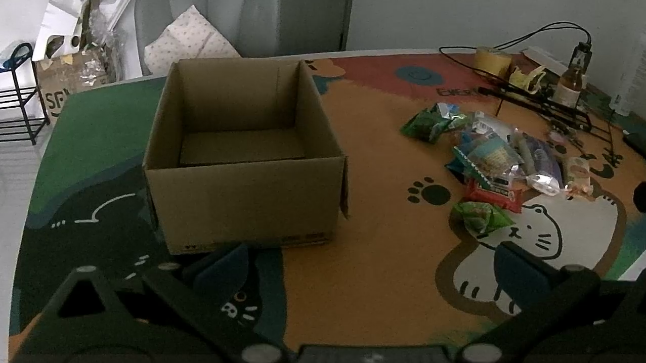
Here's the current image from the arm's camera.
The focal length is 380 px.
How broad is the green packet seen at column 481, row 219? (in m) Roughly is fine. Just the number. 0.03
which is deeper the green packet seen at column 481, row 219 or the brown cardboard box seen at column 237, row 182 green packet
